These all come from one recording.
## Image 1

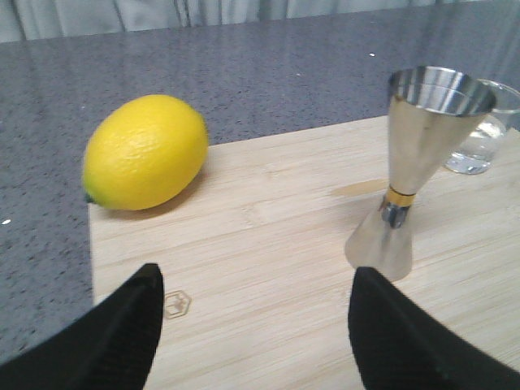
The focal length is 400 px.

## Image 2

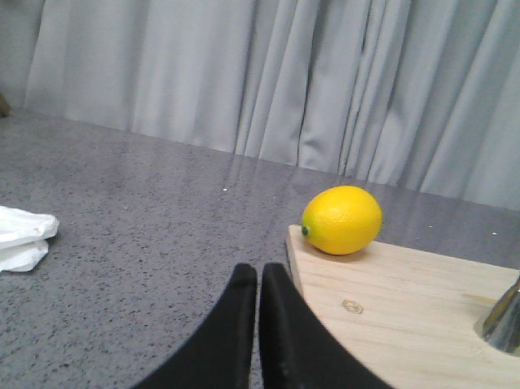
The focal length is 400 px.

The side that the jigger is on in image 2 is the right.
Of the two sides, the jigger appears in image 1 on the right.
